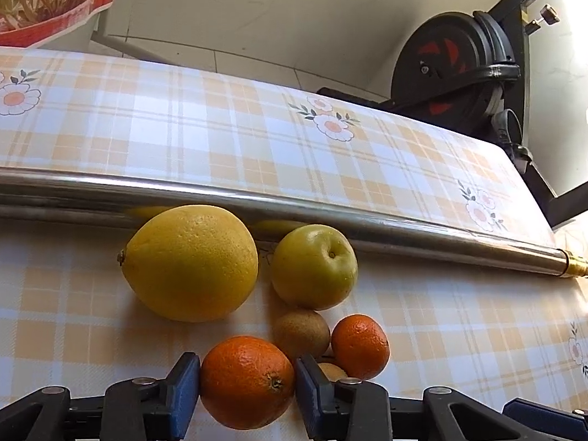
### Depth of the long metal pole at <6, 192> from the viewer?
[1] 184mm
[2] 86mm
[1]

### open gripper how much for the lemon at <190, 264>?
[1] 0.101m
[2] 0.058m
[2]

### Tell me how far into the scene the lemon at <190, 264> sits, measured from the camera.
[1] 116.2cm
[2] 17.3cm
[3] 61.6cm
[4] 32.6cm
[2]

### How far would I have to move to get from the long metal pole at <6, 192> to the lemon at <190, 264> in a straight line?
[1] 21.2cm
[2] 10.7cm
[2]

